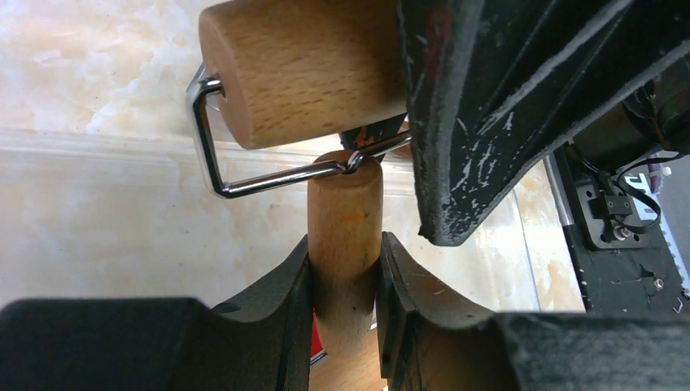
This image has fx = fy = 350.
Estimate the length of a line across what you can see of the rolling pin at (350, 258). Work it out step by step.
Real size: about 2.2 cm
Endpoints: (309, 258), (377, 258)
Apparent size = 377 - 309 = 68 px
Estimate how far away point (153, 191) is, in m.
0.209
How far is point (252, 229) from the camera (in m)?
0.220
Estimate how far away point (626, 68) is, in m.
0.067
